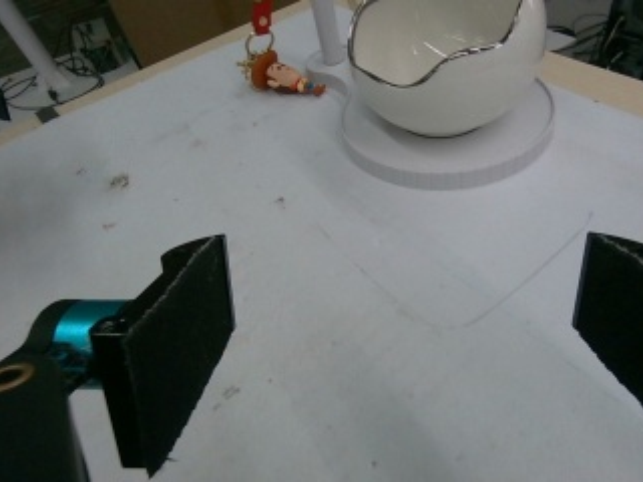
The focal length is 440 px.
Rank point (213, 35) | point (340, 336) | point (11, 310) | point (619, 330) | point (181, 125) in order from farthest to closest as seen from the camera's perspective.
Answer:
1. point (213, 35)
2. point (181, 125)
3. point (11, 310)
4. point (340, 336)
5. point (619, 330)

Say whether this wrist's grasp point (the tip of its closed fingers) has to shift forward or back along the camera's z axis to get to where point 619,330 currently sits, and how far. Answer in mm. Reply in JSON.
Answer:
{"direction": "back", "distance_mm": 29}

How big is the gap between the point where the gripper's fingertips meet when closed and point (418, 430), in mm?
121

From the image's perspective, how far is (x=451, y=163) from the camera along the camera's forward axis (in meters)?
0.295

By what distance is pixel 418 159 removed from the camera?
0.304 m

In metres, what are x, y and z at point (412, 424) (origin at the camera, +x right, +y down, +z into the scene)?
(0.043, 0.085, 0.199)

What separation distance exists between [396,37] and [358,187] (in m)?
0.127

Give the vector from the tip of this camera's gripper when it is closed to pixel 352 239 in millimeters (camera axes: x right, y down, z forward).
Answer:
(3, -7, 174)

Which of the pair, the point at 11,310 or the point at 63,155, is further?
the point at 63,155

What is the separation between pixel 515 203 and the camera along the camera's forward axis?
0.275 meters

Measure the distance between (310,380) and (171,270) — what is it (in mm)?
159

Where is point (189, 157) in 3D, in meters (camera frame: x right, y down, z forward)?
(-0.114, -0.073, 0.393)

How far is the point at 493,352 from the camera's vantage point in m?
0.213

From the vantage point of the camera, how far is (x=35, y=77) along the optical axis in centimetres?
216.2

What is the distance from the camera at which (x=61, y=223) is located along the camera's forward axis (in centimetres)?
36.5

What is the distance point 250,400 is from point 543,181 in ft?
0.751

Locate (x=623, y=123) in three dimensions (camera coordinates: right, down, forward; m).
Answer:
(0.224, -0.087, 0.304)

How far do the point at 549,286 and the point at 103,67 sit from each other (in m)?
2.276

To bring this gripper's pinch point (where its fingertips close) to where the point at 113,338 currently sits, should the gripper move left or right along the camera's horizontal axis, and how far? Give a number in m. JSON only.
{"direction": "left", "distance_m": 0.048}

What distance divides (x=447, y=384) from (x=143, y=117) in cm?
40.1

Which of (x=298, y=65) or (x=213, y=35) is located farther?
(x=213, y=35)

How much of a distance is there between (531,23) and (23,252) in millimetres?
392

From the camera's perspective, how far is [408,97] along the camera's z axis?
0.271m

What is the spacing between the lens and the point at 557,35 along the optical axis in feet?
4.477

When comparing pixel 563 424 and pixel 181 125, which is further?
pixel 181 125

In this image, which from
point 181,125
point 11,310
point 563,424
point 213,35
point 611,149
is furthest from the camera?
point 213,35

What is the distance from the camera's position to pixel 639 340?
0.252ft
